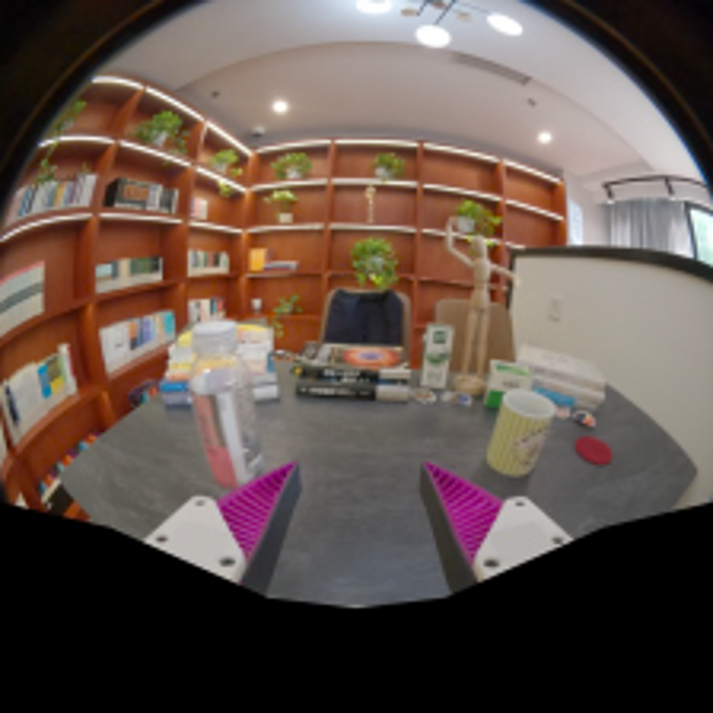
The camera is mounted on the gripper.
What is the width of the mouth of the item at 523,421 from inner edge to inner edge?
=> Approximately 72 mm.
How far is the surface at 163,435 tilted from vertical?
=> Approximately 90°.
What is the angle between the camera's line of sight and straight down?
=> Approximately 72°.
